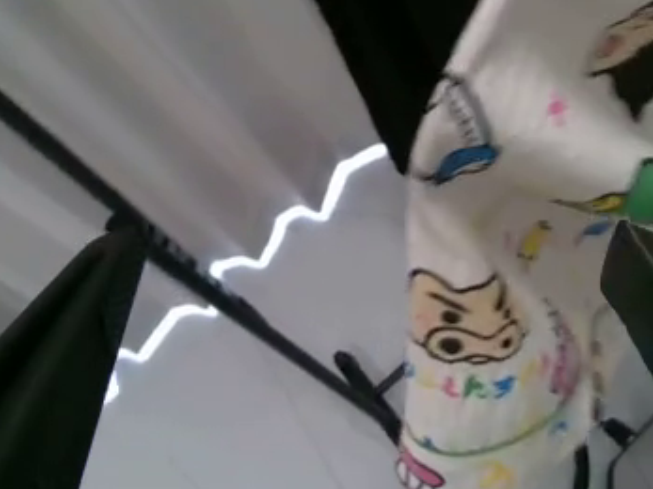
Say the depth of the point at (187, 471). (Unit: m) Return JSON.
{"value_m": 1.28}
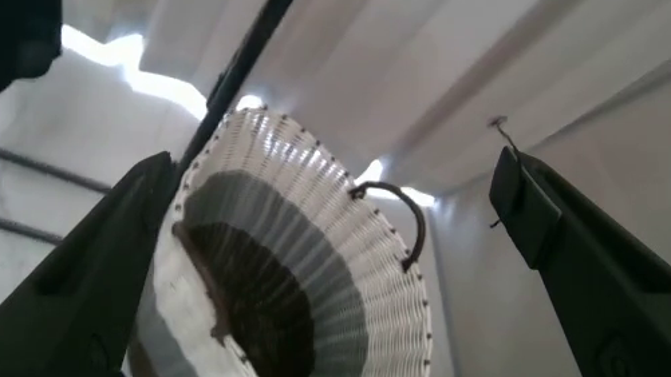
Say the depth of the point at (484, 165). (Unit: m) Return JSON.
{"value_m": 1.41}
